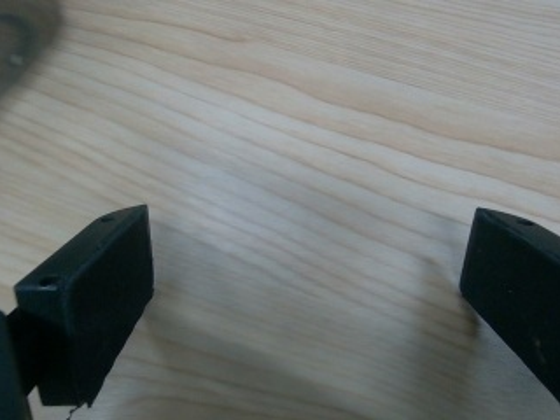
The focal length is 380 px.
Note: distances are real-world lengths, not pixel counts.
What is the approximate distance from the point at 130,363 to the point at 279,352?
0.122 feet

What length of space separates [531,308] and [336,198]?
5.8cm

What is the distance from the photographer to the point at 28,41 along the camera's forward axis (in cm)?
15.0

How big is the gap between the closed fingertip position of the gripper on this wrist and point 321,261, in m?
0.01

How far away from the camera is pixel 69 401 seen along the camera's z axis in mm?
62

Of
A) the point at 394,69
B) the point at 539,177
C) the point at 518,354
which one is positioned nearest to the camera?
the point at 518,354

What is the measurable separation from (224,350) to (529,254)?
0.230 ft

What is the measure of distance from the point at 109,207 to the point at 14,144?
0.04 metres

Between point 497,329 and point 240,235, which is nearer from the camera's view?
point 497,329

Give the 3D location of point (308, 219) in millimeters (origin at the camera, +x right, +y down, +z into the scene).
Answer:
(8, 3, 112)

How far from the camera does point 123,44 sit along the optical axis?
0.15 metres

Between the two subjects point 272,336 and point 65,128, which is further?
point 65,128

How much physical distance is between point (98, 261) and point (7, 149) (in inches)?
3.42

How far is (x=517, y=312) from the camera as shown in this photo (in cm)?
7.5

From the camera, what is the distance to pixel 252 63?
0.472 ft

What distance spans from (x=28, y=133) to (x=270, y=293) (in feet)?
0.33

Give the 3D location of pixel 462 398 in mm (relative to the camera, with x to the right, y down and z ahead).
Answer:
(43, 44, 90)

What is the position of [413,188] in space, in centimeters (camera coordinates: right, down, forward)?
(4.1, -0.7, 11.8)

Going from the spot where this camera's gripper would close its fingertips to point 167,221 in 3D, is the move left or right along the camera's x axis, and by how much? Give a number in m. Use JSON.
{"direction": "left", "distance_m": 0.039}

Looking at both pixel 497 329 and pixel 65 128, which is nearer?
pixel 497 329

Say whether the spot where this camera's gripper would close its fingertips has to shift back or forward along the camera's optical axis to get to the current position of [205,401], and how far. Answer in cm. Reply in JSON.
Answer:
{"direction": "back", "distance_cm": 2.3}

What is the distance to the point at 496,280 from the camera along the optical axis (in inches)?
3.14

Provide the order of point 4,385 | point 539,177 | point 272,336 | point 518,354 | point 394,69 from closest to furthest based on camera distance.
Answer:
point 4,385, point 518,354, point 272,336, point 539,177, point 394,69

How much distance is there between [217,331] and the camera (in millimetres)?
97

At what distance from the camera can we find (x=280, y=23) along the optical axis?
0.508ft

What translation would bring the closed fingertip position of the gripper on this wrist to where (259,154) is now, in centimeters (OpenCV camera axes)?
(-1.2, -2.6, 1.1)

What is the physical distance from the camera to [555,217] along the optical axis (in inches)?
4.46
